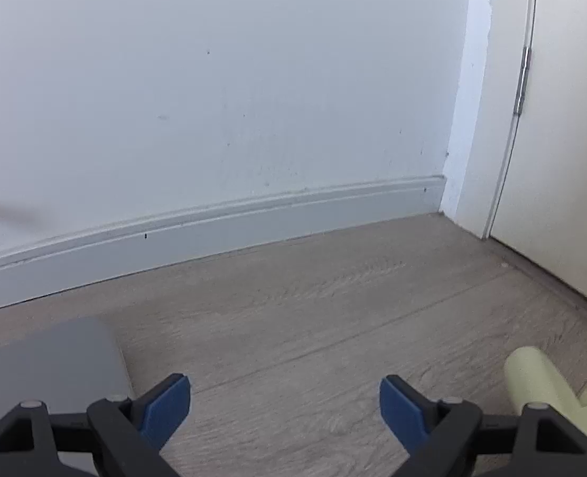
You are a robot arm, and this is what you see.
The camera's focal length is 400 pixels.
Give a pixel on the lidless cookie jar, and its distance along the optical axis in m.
Not in this picture.

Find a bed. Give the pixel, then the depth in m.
No bed visible.

Could you estimate how far point <410, 281> is from the camera in m? Roughly is fine.
0.47

